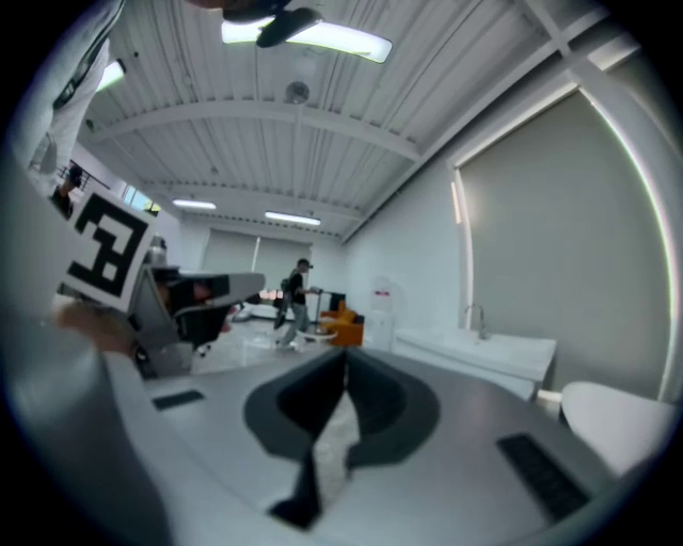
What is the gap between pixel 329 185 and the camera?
259.6cm

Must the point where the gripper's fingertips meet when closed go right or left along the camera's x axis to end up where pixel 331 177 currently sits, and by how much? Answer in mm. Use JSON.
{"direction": "left", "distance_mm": 206}

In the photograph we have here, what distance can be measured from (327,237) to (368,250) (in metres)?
2.095

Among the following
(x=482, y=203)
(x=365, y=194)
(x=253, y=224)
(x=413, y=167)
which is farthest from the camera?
(x=253, y=224)

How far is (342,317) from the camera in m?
3.414

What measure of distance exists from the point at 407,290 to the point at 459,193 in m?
1.245

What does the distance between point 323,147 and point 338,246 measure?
10.899 feet

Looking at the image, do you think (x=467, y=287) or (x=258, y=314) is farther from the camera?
(x=258, y=314)

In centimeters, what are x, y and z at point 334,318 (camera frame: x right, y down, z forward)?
(-24.5, 119.1, 386.9)

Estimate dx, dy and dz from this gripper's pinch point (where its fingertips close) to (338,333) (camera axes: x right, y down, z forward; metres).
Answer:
(-0.085, 0.976, 2.408)

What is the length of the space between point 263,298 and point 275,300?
40.3 cm

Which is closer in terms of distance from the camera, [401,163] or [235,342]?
[401,163]

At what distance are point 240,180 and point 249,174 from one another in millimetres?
318

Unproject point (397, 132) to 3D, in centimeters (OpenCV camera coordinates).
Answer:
(60.6, -157.5, 146.3)

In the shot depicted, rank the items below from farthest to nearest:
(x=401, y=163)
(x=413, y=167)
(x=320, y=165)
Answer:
(x=320, y=165)
(x=401, y=163)
(x=413, y=167)

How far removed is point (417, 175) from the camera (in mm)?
1883

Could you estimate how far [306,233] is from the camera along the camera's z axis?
4.864 meters

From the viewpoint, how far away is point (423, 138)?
1450 mm

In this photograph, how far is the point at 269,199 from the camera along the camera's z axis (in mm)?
2865

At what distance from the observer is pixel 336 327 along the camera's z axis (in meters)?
2.543

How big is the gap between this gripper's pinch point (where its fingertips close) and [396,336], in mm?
1220

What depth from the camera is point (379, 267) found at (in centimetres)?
271.4

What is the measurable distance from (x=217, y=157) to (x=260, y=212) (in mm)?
1963

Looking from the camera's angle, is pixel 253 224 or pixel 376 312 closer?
pixel 376 312

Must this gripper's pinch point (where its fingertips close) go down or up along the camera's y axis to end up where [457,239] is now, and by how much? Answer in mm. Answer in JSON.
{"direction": "up", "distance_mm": 332}

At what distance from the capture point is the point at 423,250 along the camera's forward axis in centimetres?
171.8

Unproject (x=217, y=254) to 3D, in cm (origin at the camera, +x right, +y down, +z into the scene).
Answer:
(-389.0, -48.3, 416.5)
